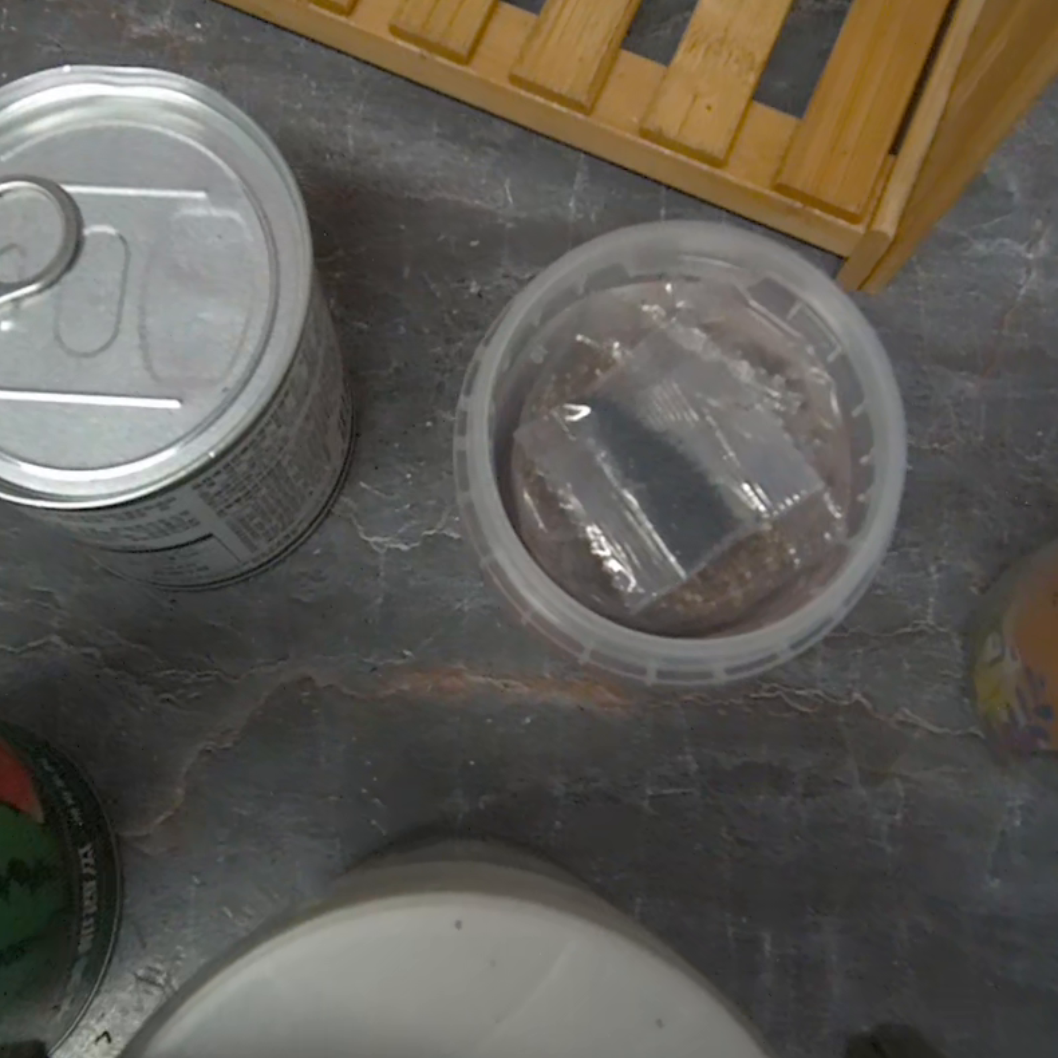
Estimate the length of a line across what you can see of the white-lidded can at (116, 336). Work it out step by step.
Physical size ~ 7.3 cm
Edge pixels: (19, 502), (246, 117)
Apparent size = sqrt((246 - 19)**2 + (502 - 117)**2) = 447 px
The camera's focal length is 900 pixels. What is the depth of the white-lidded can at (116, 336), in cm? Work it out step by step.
Distance = focal length * physical size / apparent size = 900 * 7.3 / 447 = 14.7 cm
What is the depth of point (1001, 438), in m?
0.205
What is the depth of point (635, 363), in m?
0.148
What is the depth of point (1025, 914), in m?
0.186
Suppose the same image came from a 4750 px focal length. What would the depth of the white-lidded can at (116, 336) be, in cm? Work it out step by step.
Distance = focal length * physical size / apparent size = 4750 * 7.3 / 447 = 77.6 cm
